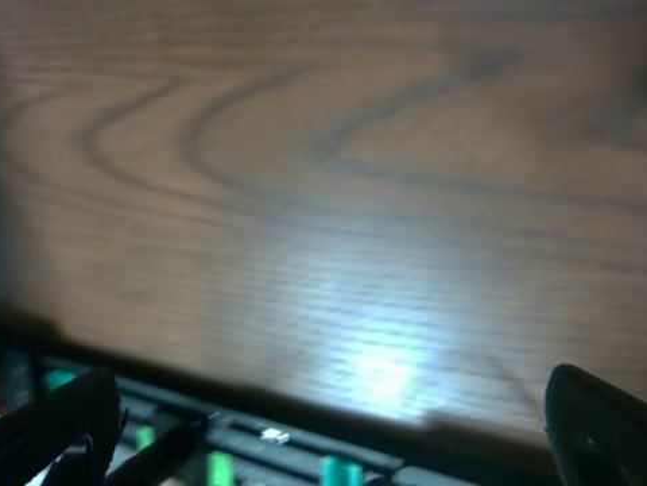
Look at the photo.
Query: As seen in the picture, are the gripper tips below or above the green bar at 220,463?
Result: The gripper tips appear above the green bar at 220,463 in the picture.
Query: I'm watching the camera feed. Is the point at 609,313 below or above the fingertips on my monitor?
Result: In the photo, the point at 609,313 is above the fingertips.
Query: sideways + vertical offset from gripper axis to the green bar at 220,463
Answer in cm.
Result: The gripper should go 7.2 centimetres to the left and 18.6 centimetres down.
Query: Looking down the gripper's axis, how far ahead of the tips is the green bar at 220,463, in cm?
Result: 13.2 centimetres in the pointing direction.
